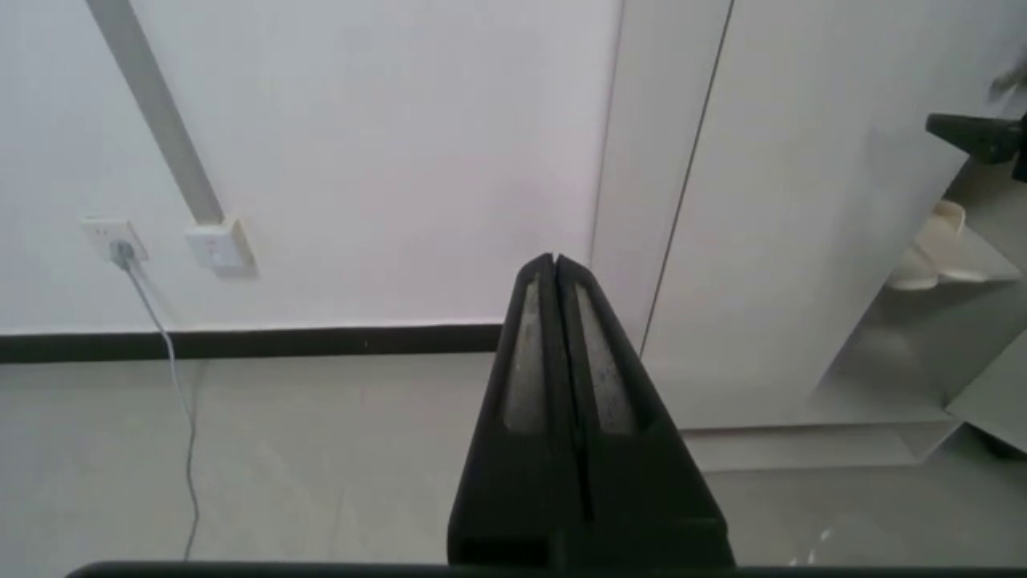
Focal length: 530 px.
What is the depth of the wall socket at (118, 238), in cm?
69.0
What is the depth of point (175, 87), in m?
0.600
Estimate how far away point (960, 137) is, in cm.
31.8
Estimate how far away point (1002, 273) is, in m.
0.599
